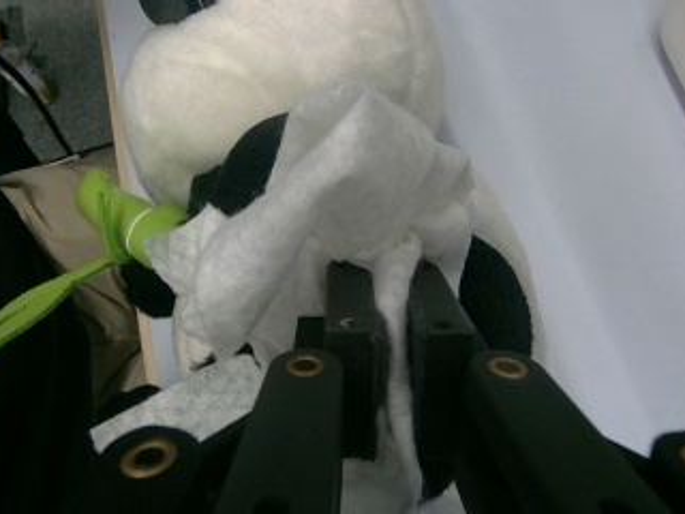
The crumpled white wipe near [328, 204] lies at a distance from pixel [217, 56] of about 95 mm.
Pixel [11, 174] lies at a distance from pixel [118, 313] of about 159 mm.
Pixel [11, 82] lies at a distance from pixel [585, 191] of about 1255 mm.
Pixel [604, 371] lies at a distance from pixel [649, 41] of about 202 mm.
The crumpled white wipe near [328, 204] is at a depth of 88 mm.
Relative to the camera, pixel [585, 191] sits at a depth of 250 mm.
Seen from the camera, pixel [649, 41] lies at a depth of 280 mm.
